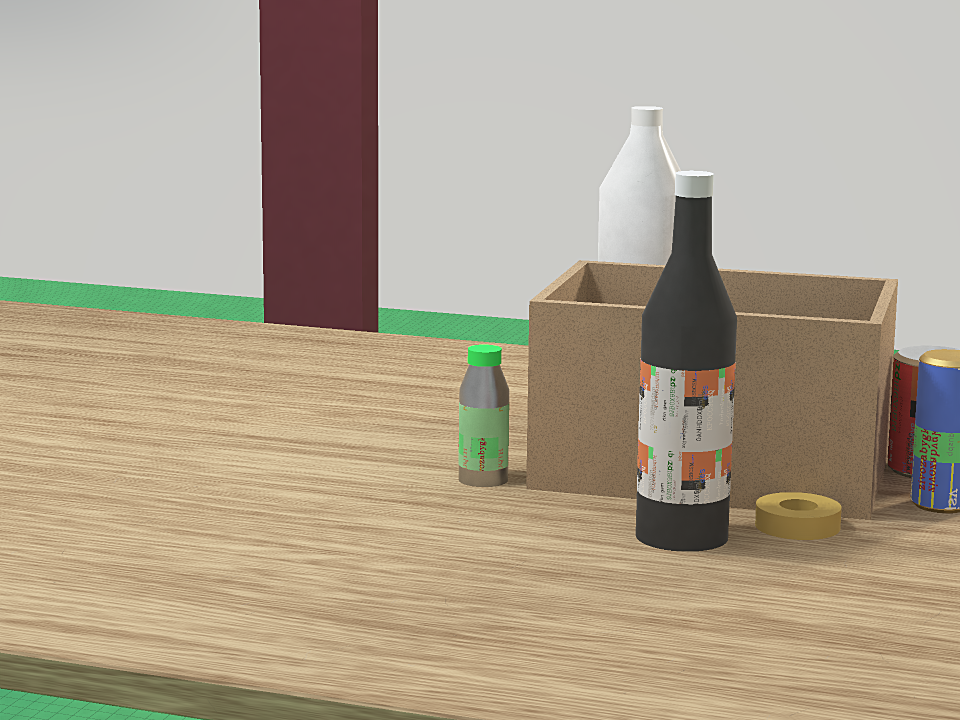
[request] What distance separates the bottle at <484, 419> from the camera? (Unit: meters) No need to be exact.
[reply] 1.8
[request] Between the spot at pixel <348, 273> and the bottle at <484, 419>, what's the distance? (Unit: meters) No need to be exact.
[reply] 1.6
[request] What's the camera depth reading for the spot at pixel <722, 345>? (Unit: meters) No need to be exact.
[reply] 1.6
